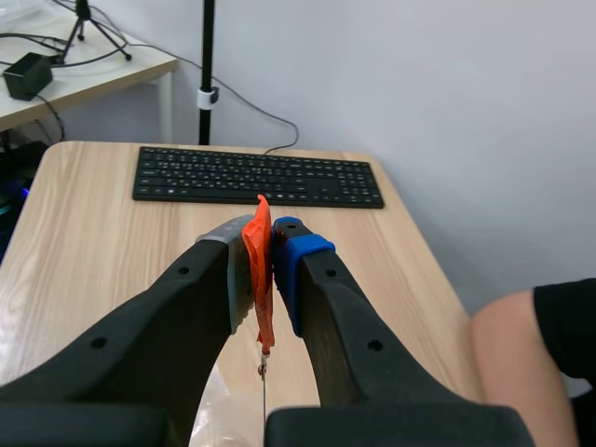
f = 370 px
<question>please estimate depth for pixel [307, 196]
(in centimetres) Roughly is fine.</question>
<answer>It's about 61 cm away.</answer>
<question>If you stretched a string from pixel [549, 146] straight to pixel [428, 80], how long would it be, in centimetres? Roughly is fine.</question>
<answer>I'd say 23 cm.</answer>
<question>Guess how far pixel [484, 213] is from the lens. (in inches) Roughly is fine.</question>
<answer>28 in, roughly.</answer>
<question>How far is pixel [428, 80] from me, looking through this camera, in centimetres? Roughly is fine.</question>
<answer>Maybe 64 cm.</answer>
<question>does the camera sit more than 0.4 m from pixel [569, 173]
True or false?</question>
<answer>True</answer>
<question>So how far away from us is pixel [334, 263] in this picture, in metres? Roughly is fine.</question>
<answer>Depth: 0.09 m.</answer>
